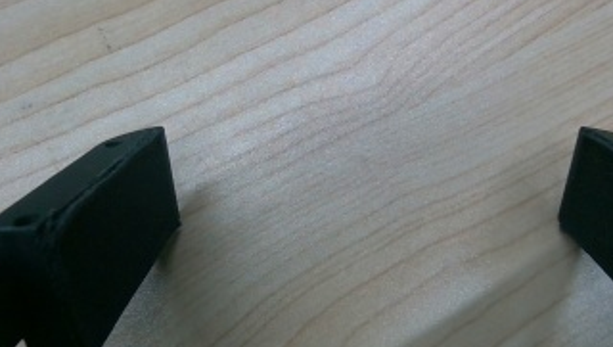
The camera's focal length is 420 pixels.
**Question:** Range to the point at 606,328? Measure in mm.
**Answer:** 92mm.

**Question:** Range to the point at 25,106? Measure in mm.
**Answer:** 115mm.

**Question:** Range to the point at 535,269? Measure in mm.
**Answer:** 96mm.

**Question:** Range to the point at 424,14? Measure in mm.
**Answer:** 120mm.

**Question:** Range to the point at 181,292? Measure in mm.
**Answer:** 100mm.

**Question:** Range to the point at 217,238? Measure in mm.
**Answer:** 103mm.

